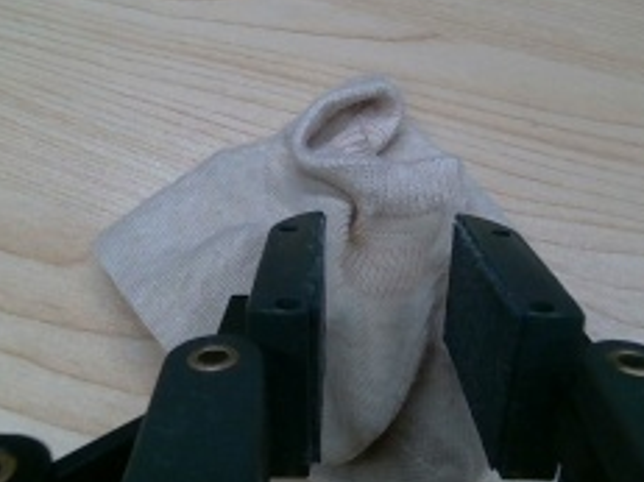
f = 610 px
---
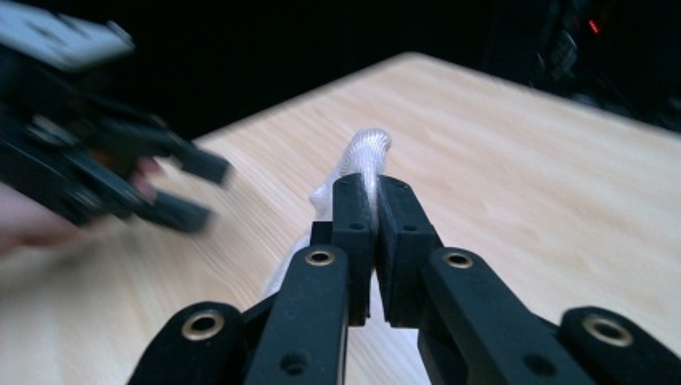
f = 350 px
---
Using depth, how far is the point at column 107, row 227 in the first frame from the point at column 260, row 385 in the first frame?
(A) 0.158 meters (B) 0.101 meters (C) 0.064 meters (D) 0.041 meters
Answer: B
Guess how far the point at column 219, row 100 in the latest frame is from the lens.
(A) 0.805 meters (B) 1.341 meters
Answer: A
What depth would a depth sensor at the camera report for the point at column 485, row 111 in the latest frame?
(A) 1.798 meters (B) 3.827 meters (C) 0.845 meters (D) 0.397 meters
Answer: D
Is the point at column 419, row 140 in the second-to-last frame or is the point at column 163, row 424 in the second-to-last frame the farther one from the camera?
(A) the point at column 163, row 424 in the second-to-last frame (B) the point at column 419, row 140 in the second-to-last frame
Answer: B
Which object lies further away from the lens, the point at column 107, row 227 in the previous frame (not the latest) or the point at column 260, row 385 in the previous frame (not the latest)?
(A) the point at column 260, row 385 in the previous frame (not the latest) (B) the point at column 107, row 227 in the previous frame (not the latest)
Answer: B
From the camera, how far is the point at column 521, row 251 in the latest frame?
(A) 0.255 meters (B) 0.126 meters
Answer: A
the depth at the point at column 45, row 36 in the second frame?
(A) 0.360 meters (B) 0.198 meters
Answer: B
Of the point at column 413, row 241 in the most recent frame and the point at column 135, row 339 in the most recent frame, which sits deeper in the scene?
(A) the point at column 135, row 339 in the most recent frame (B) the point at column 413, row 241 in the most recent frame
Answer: A
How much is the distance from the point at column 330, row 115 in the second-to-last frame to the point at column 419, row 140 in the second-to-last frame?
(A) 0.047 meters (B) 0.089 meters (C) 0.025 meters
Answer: C
